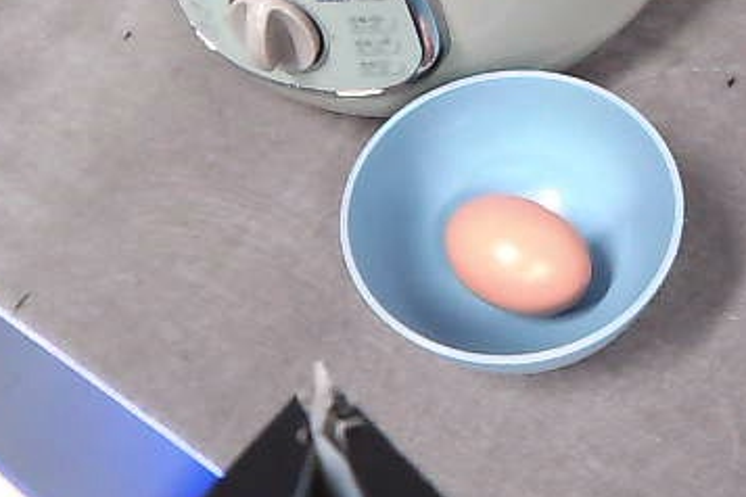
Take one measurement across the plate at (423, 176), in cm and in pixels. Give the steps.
Real span ≈ 11.8 cm
Edge pixels: (367, 145), (657, 289)
Span in pixels = √((657 - 367)² + (289 - 145)²) = 324 px
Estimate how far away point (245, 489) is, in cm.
9.9
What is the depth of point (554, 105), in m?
0.363
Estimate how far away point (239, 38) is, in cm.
37.1
